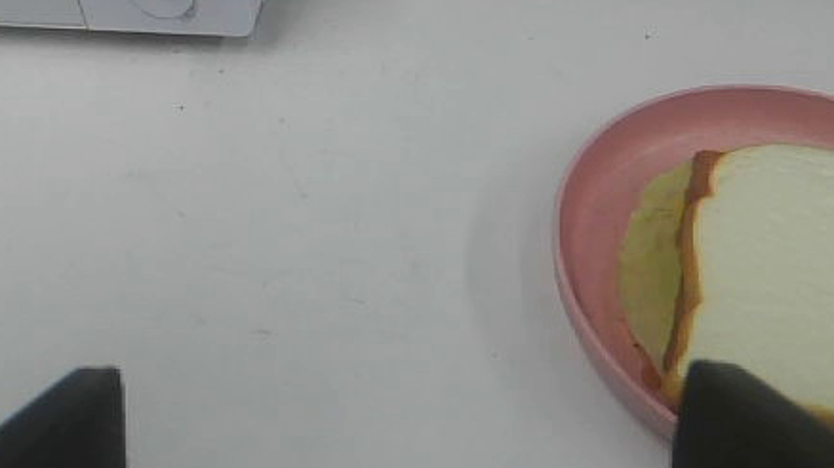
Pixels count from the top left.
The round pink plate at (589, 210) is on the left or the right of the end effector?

right

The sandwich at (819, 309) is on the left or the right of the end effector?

right

